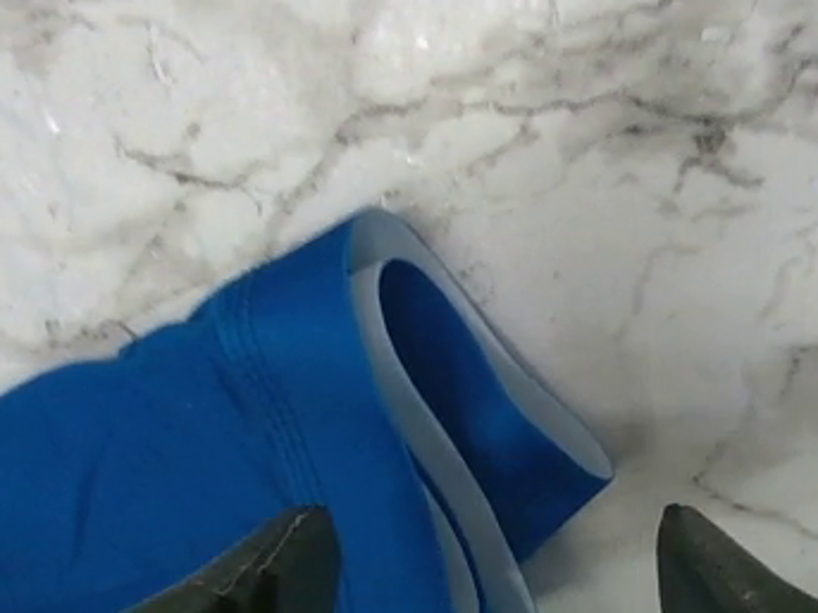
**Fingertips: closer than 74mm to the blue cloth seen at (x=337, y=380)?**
Yep

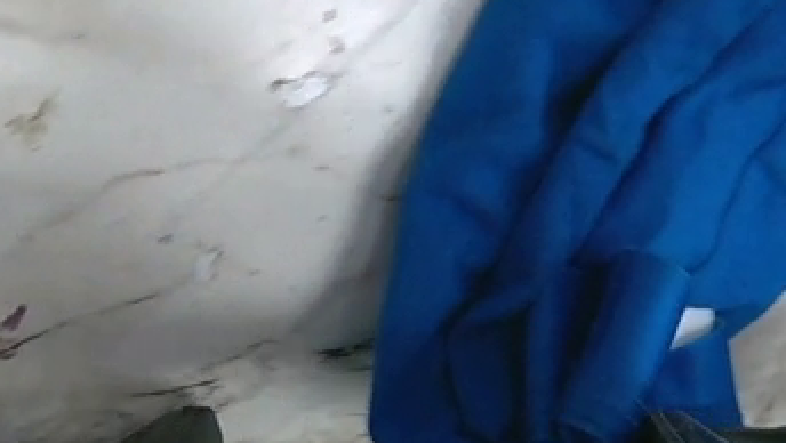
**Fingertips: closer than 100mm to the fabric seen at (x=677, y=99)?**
Yep

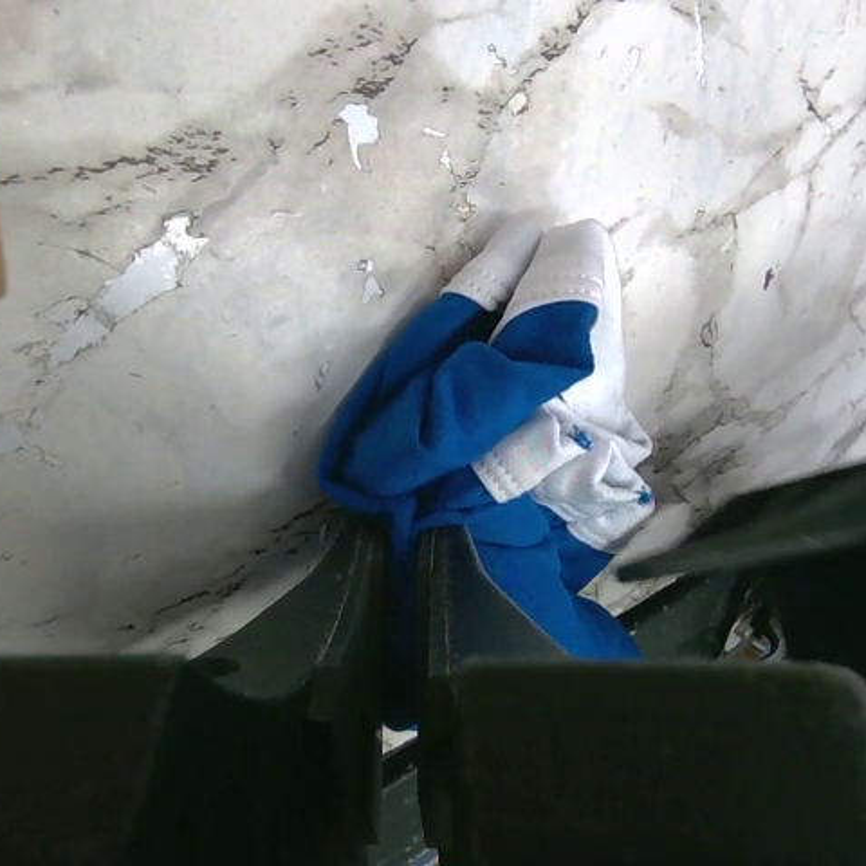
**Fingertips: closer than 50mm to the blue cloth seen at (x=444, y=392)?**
Yep

